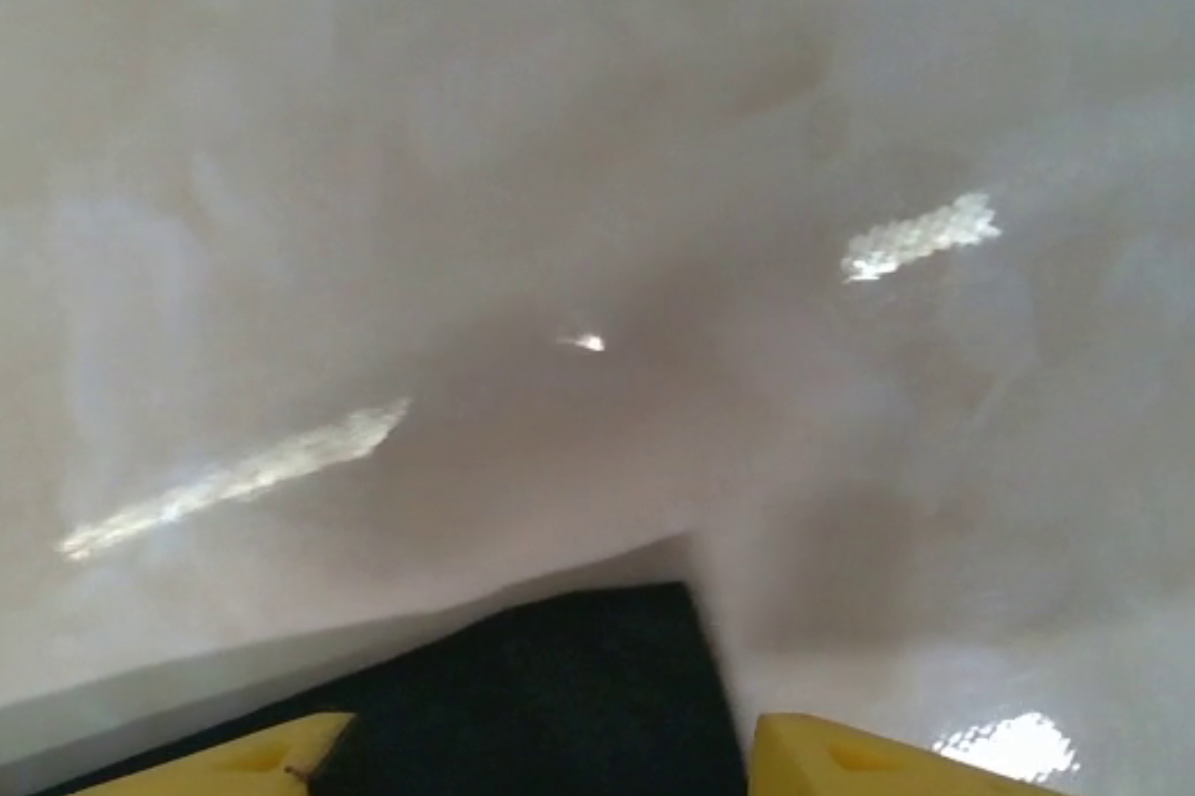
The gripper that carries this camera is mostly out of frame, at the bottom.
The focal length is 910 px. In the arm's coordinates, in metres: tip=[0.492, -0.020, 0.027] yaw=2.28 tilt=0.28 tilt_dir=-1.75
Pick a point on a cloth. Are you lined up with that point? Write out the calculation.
Cloth: pixel (554, 707)
Where the gripper would land: (579, 688)
Gap right in the image ≈ -0.003 m
Gap up in the image ≈ -0.002 m
Image right, in the arm's axes = (cos(yaw), sin(yaw)) = (cos(2.28), sin(2.28)) = (-0.651, 0.759)
Image up, in the arm's axes = (-sin(yaw), cos(yaw)) = (-0.759, -0.651)
Move = gap right × image right + gap up × image up = -0.003 × (-0.651, 0.759) + (-0.002) × (-0.759, -0.651) = (0.003, -0.001) m
Goal = tip + move = (0.492, -0.020) + (0.003, -0.001) = (0.495, -0.021) m
Distance to move = √(0.003² + (-0.001)²) = 0.003 m
Lined up (within 0.02 m)? 0.003 < 0.02, so yes
